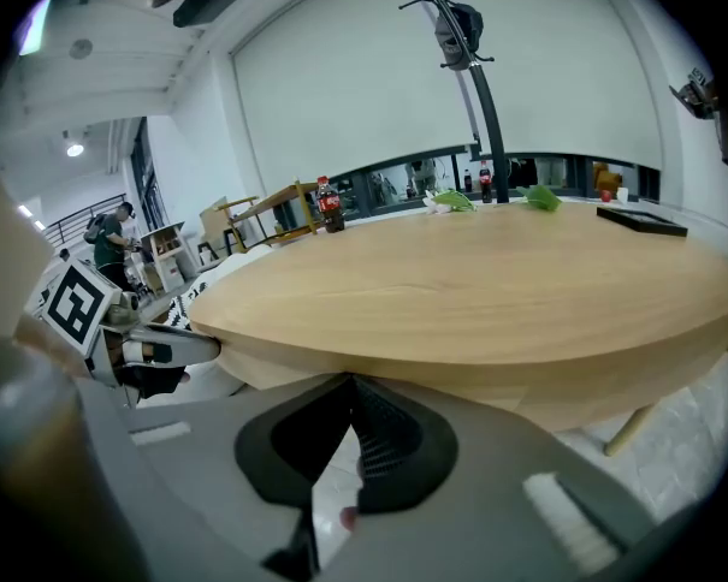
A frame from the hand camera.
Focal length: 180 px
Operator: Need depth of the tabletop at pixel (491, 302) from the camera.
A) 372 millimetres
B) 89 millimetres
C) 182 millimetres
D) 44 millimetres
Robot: B
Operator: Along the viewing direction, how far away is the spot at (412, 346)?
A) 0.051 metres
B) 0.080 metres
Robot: B
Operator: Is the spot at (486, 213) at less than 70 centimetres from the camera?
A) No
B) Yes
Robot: B
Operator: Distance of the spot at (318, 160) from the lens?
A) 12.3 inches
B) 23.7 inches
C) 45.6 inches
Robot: C
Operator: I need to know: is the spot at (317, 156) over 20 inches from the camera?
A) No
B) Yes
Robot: B
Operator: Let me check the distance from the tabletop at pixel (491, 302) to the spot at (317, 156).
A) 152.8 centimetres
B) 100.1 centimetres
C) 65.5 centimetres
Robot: A
